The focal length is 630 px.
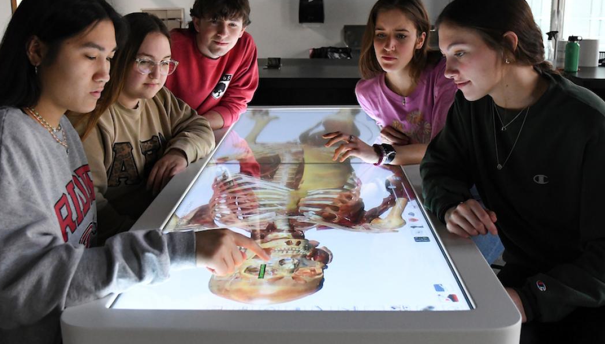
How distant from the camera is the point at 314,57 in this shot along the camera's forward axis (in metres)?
6.71

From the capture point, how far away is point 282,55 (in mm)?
7146

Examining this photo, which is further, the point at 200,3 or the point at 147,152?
the point at 200,3

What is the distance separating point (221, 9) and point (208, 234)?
1.38 meters

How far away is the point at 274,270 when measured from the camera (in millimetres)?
1004

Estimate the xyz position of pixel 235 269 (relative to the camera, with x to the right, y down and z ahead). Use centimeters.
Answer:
(-11, 16, 101)

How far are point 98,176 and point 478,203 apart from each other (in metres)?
0.90

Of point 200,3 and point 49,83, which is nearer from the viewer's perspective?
point 49,83

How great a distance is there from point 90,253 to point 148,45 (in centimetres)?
85

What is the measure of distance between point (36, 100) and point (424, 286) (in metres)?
0.75

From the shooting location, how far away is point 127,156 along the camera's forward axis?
1.68 meters

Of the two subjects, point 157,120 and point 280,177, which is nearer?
point 280,177

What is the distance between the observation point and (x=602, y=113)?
1.25 metres

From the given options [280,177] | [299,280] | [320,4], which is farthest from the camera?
[320,4]

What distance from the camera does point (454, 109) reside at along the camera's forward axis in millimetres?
1567

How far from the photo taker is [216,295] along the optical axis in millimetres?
931

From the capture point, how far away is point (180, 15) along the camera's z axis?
697 cm

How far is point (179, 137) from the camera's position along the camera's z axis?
177cm

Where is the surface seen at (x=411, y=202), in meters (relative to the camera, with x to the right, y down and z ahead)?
(0.24, 0.07, 1.39)

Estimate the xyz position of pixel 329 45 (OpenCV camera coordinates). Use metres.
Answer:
(0.31, -1.45, 7.14)

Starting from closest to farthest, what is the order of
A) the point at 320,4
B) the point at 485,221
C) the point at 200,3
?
the point at 485,221 < the point at 200,3 < the point at 320,4

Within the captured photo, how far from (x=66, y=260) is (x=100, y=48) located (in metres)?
0.42

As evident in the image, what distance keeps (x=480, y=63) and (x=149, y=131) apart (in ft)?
3.11
